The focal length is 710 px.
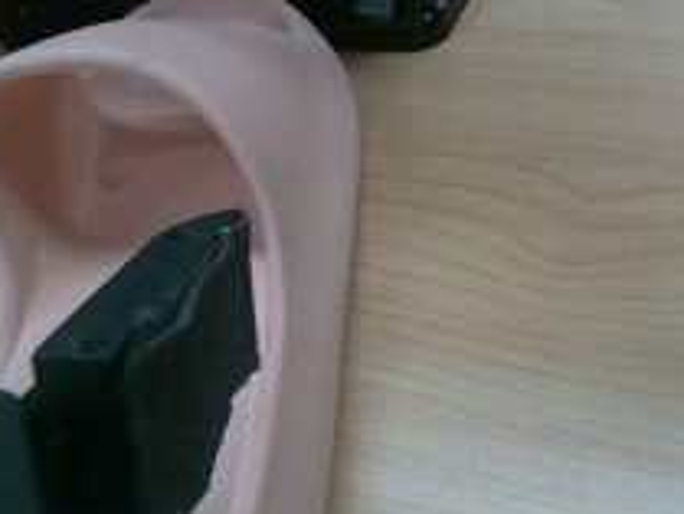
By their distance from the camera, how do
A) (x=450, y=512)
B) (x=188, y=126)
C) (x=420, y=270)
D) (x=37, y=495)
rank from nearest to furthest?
(x=37, y=495) < (x=450, y=512) < (x=420, y=270) < (x=188, y=126)

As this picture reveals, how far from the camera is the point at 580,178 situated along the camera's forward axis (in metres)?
0.214

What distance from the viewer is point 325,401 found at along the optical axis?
0.179 metres

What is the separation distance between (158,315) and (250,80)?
5.44 inches

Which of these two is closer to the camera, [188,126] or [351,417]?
[351,417]

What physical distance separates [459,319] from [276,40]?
113 millimetres

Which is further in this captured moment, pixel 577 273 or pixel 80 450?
pixel 577 273

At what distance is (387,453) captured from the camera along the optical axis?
17.8 cm

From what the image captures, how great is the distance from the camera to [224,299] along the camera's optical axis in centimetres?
9.1

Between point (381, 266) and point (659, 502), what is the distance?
103mm

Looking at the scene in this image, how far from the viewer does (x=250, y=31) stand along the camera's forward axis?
0.235m

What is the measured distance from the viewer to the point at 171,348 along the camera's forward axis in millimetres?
77

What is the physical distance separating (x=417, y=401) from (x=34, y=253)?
4.68 inches

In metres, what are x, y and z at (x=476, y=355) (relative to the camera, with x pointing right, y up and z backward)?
(0.036, -0.026, -0.187)

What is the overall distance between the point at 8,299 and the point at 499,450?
0.444 ft

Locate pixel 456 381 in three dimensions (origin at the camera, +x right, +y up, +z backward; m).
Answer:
(0.030, -0.032, -0.184)

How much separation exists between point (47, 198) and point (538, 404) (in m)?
0.162

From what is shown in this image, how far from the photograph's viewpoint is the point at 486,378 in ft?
0.596

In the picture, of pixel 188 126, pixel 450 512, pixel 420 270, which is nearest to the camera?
pixel 450 512

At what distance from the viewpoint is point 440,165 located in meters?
0.239

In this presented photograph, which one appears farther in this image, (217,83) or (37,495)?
(217,83)

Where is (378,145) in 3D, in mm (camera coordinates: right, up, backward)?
(14, 40, -256)

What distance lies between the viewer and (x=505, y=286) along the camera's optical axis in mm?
197
